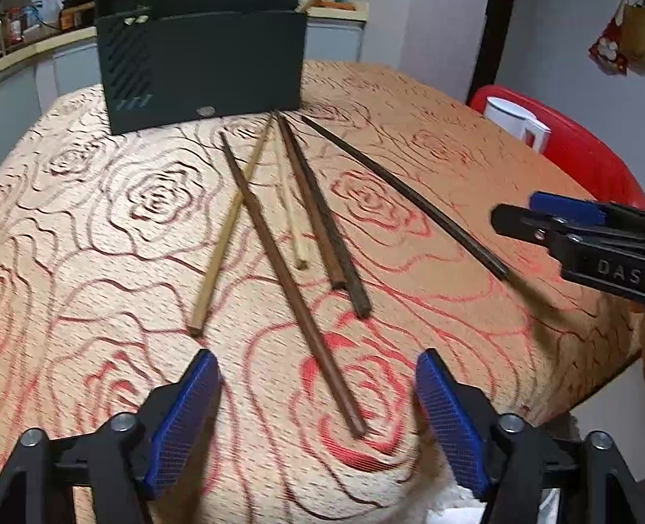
Q: Given the point at x=297, y=423 and the long brown chopstick near x=292, y=289, return the one farther from the camera. Return JSON.
A: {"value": "long brown chopstick near x=292, y=289"}
Q: Given the worktop near x=38, y=245 and the point at x=317, y=439, return the one farther from the camera. Return JSON.
A: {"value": "worktop near x=38, y=245"}
Q: Given the point at x=171, y=409 and the point at x=102, y=24, return the one farther from the camera. Return JSON.
A: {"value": "point at x=102, y=24"}
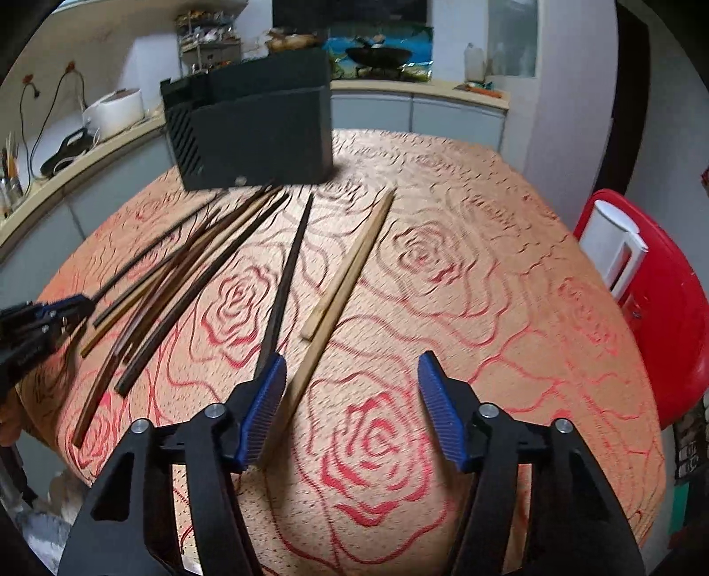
Q: Given the point at x=363, y=105 and the pale bamboo chopstick near x=336, y=306, return the one farther from the camera. Return JSON.
A: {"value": "point at x=363, y=105"}
Q: Given the point at x=166, y=215 and the point at x=221, y=373, return the one farther from the camera. Return JSON.
A: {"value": "point at x=166, y=215"}
Q: Given the point at x=338, y=500 and the point at x=512, y=309, return the one farther from the camera. Return JSON.
A: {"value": "point at x=512, y=309"}
